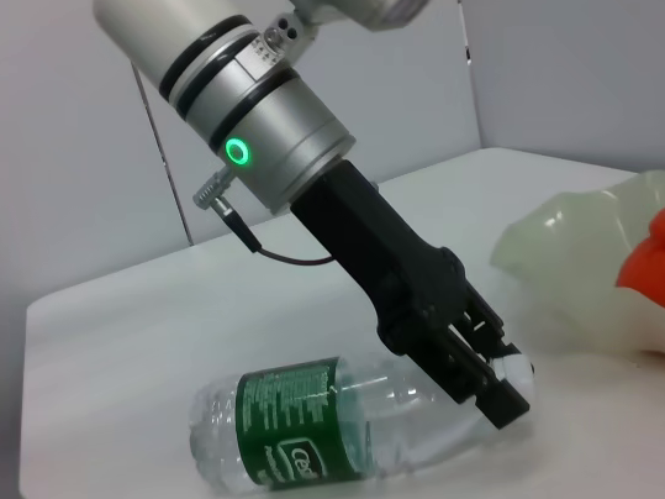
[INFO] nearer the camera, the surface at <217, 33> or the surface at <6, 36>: the surface at <217, 33>
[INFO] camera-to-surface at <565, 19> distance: 0.766m
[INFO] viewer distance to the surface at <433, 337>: 0.343m
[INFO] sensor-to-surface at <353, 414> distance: 0.374m
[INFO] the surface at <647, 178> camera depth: 0.537m
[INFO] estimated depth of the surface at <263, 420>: 0.375m
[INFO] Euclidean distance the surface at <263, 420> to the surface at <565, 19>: 0.574m
